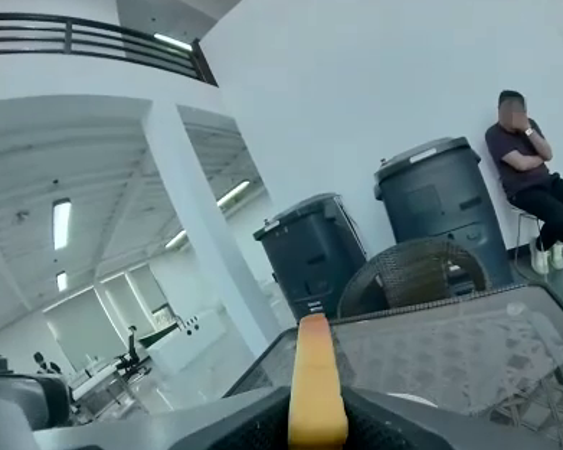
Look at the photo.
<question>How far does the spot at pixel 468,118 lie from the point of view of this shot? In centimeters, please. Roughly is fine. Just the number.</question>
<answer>132</answer>
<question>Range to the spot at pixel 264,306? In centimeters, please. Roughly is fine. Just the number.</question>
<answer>159</answer>
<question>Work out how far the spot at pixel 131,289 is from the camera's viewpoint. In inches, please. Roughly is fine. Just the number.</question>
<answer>215</answer>
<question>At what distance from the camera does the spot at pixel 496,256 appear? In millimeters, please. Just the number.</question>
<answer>785</answer>
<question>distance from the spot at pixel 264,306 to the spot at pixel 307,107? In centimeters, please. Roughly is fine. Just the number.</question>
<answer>179</answer>
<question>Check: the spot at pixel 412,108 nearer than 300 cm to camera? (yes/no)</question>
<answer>yes</answer>
